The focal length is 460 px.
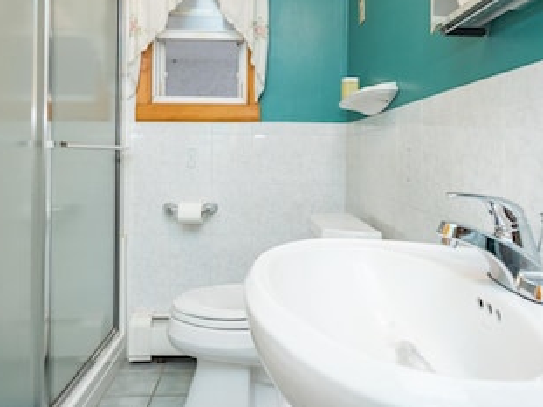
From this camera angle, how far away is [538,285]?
62 cm

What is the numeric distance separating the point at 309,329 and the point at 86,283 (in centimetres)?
163

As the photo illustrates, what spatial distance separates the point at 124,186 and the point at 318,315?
5.45ft

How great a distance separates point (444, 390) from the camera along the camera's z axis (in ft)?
1.18

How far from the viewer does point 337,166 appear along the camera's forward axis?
226cm

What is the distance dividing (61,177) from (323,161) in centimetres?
118

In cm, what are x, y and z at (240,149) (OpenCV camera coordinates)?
(-15, -28, 223)

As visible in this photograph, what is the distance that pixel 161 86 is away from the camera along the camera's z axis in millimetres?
2246

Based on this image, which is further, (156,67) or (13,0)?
(156,67)

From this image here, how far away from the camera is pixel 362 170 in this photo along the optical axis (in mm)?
1926

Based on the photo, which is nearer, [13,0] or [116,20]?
[13,0]

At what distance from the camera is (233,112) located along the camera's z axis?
7.23 feet

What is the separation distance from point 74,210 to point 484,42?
1.45m

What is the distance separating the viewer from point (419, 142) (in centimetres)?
126

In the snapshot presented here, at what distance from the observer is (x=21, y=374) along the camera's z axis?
1.36 m

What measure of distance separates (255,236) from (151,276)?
0.53m

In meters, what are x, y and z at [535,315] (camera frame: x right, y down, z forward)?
(0.32, 0.13, 0.58)

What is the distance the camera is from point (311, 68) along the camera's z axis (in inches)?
88.0

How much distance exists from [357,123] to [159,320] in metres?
1.29

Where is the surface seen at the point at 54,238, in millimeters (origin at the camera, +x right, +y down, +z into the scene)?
(-706, 103, 1552)

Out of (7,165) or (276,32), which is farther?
(276,32)
